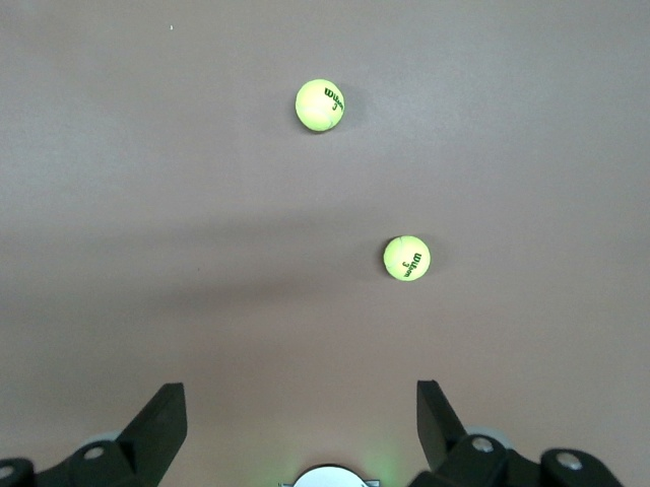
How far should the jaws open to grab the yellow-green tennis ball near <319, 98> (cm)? Looks like 6.5 cm.
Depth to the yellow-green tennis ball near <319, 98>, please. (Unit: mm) The yellow-green tennis ball near <319, 98> sits about 521 mm away.
